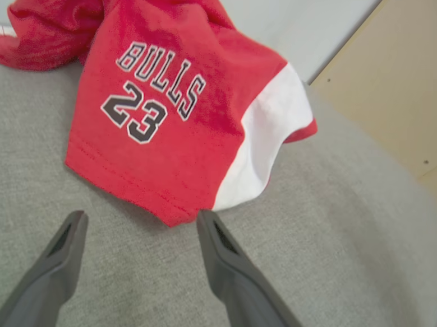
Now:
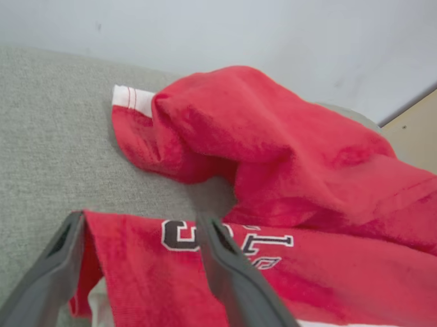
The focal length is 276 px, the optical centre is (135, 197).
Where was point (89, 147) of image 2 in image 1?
out of view
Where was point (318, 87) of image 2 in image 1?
hidden
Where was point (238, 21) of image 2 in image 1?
out of view
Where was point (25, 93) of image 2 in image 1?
out of view
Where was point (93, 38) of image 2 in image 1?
hidden
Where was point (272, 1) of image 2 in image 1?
out of view
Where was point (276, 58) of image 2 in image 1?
hidden
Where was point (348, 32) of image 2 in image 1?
out of view
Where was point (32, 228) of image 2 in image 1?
out of view
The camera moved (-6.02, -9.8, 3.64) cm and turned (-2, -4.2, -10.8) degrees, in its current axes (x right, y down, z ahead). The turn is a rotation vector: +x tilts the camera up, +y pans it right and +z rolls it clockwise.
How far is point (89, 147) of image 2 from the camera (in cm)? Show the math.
Match in image 1: out of view, so can't triangulate
Depth ≈ 16.5 cm
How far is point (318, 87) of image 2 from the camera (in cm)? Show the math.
Match in image 1: hidden, so can't triangulate
Depth ≈ 79.2 cm
